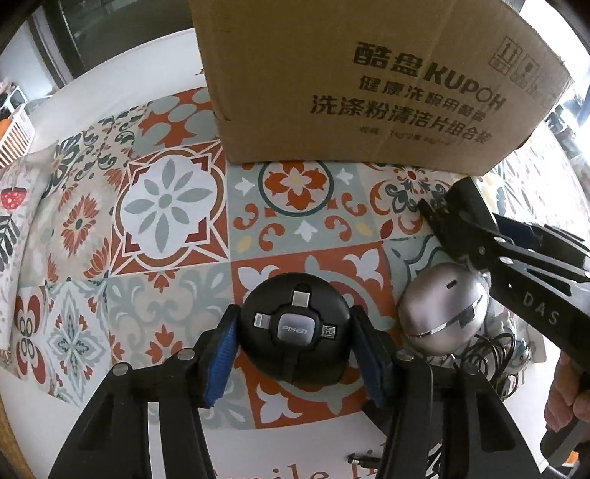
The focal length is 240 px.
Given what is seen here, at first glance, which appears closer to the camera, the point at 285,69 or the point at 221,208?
the point at 285,69

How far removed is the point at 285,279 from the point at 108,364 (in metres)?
0.133

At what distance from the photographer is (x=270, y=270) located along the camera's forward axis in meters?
0.131

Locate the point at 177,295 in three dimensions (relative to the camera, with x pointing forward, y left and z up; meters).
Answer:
(0.122, 0.068, -0.032)

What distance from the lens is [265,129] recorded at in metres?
0.123

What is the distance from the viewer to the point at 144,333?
0.112 metres

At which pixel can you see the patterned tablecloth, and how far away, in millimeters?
(170, 204), 143 millimeters

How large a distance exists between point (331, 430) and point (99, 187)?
9.69 inches

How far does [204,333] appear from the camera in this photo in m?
0.089

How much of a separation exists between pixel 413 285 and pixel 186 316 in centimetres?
12.7

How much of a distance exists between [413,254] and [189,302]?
0.141 m

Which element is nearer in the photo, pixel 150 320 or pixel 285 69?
pixel 285 69

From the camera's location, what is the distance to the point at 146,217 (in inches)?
5.46

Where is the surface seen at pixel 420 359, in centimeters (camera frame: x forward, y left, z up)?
(6.7, -4.4, -4.2)

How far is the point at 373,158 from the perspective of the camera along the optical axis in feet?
0.505

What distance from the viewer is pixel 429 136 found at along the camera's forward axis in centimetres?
12.6

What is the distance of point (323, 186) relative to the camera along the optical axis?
0.500 ft

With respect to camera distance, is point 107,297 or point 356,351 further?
point 107,297

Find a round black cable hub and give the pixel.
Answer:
[295, 331]
